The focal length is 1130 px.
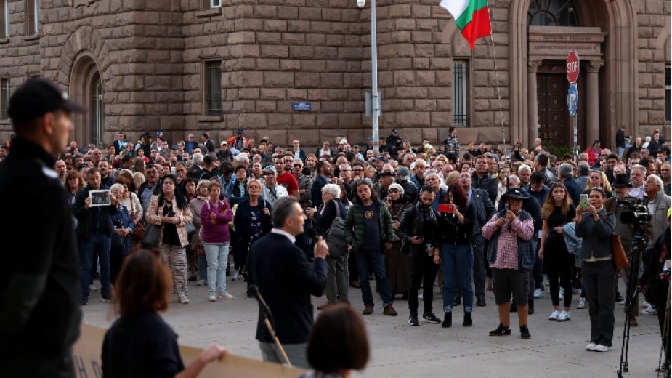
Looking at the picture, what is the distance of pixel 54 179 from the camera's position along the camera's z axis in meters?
4.16

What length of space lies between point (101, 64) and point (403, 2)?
9.18 metres

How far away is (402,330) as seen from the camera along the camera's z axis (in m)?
13.7

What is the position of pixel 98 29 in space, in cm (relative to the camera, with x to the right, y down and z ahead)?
(-683, -459, 3256)

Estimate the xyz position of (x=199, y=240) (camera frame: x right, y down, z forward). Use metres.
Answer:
(-2.10, 0.80, 17.44)

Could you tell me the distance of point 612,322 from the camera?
11.9 metres

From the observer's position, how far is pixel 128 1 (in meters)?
31.3

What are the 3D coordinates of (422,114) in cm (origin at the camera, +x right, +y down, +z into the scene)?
(225, -194, 2942)

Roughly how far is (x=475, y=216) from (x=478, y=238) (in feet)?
4.80

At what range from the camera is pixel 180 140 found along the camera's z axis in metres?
31.2

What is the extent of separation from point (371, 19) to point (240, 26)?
3.67 meters

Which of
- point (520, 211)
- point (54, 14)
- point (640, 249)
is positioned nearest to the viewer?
point (640, 249)

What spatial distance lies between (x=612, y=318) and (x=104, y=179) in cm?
952

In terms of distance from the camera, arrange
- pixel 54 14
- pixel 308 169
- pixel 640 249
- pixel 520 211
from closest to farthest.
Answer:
pixel 640 249 → pixel 520 211 → pixel 308 169 → pixel 54 14

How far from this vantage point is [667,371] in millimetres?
10555

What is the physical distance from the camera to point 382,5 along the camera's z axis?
29.5 metres

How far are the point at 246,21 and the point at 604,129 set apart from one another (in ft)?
36.2

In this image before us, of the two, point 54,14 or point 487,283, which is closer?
point 487,283

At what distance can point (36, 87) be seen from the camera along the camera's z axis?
421 centimetres

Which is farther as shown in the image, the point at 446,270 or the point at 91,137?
the point at 91,137

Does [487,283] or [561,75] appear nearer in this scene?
[487,283]

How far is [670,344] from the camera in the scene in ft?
32.7

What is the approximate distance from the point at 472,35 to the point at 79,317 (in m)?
17.4
